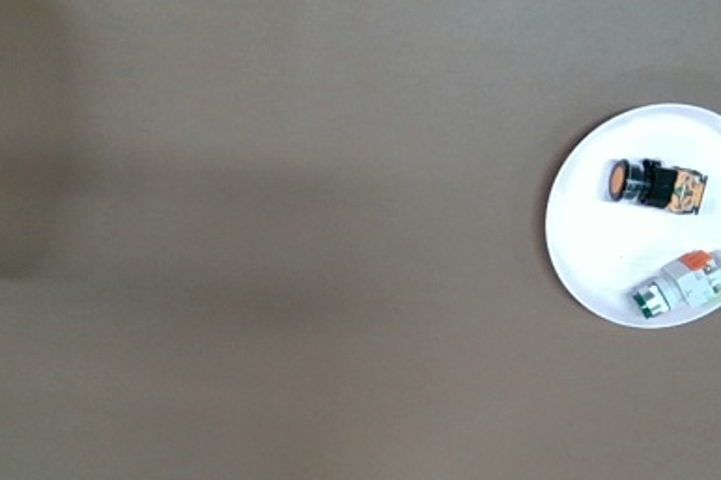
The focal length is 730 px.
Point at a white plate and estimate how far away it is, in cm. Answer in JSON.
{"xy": [606, 245], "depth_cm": 60.4}
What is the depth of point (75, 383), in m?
0.65
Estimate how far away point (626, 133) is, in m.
0.58
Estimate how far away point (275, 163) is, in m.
0.60
